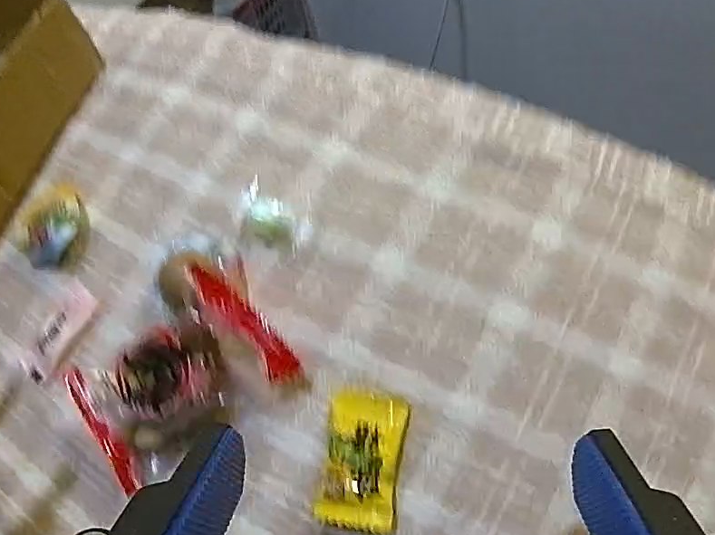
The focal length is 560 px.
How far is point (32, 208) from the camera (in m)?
0.228
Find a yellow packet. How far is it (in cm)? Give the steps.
Pixel: (359, 461)
Endpoints: (326, 456), (400, 467)
Apparent size = sqrt((400 - 326)^2 + (467 - 456)^2) = 75 px
Actual size ≈ 2.6 cm
Distance = focal length * actual size / apparent size = 560 * 2.6 / 75 = 19.4 cm
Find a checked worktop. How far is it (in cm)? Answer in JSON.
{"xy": [583, 281], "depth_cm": 20.8}
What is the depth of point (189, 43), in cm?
27.0
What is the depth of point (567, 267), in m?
0.210
